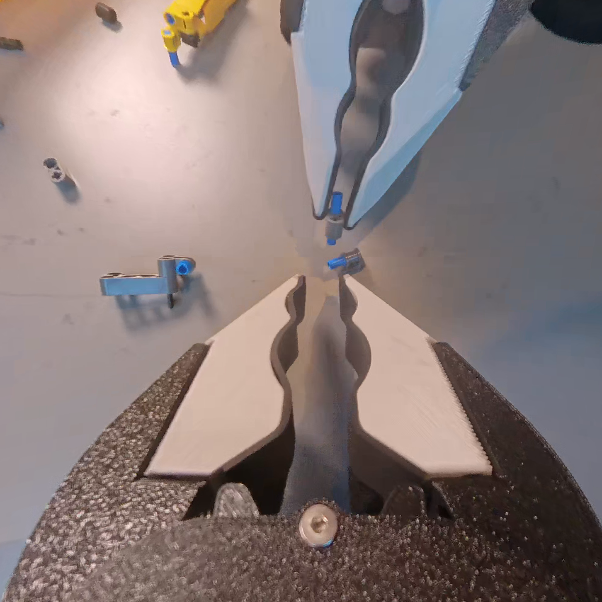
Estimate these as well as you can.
Input: what is distance of the blue peg at (334, 205) to the camera
In centimeters, please.
Output: 14.5 centimeters
Input: what is distance of the point at (42, 382) to the camera
In centimeters, please.
Output: 15.9 centimeters
Input: what is distance of the point at (142, 182) to the camera
In centimeters, please.
Output: 18.8 centimeters
Input: what is distance of the point at (578, 8) to the camera
In centimeters, please.
Output: 20.7 centimeters
Input: what is distance of the point at (359, 316) to the camera
In centimeters, please.
Output: 10.7 centimeters
Input: what is distance of the point at (453, 494) to the camera
In centimeters, please.
Output: 5.7 centimeters
